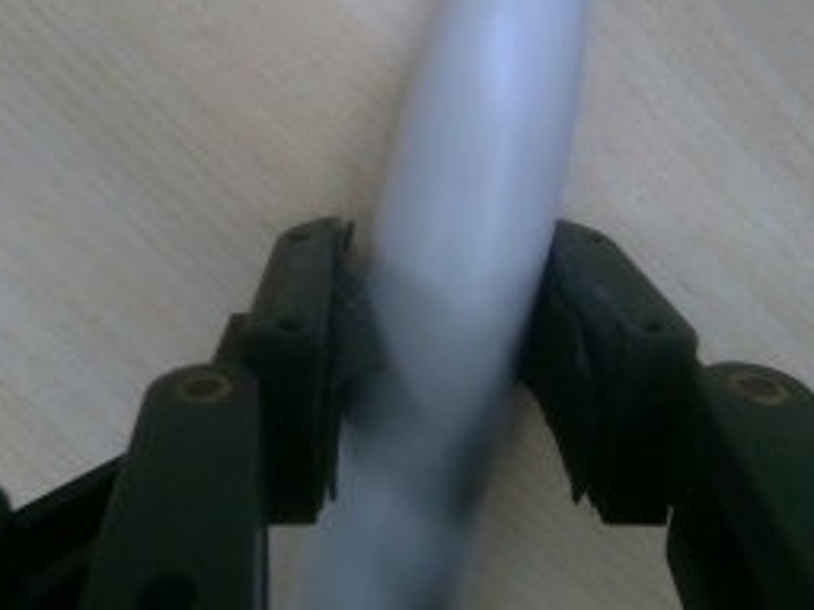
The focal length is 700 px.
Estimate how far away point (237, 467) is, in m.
0.057
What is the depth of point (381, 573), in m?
0.086
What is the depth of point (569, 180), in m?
0.113
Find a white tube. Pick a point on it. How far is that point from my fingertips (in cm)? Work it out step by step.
Where the fingertips would meet: pixel (427, 267), depth ≈ 11.2 cm
White tube: pixel (464, 218), depth ≈ 8.3 cm
Forward = object depth − fingertip depth = 8.3 − 11.2 = -2.9 cm
Right of the fingertips ≈ 0.2 cm
Down from the fingertips ≈ -0.7 cm
Total distance = √(forward² + right² + down²) = √((-2.9)² + 0.2² + (-0.7)²) = 3.0 cm
